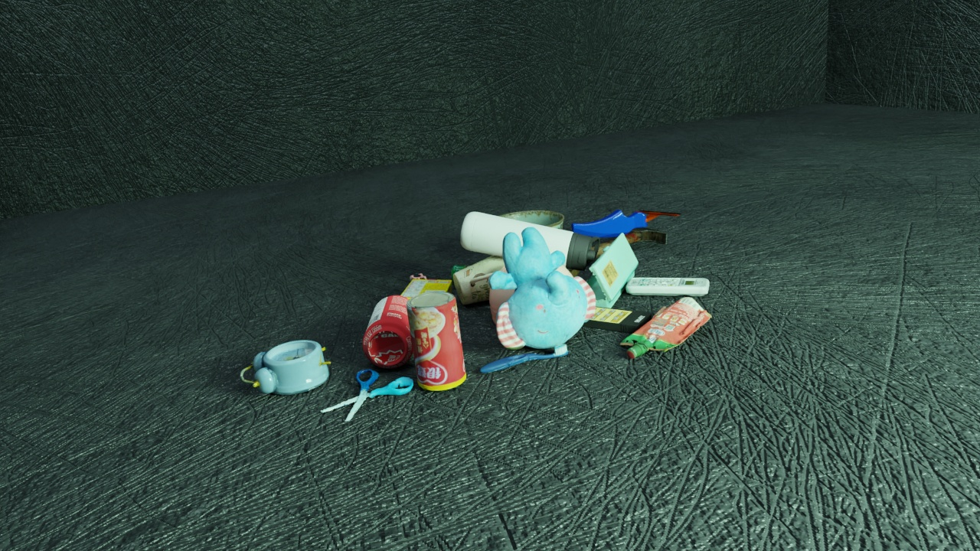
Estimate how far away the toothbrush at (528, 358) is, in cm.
98.7
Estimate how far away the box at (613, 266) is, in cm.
121.5
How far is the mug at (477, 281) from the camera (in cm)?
123.3
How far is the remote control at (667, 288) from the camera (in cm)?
118.3
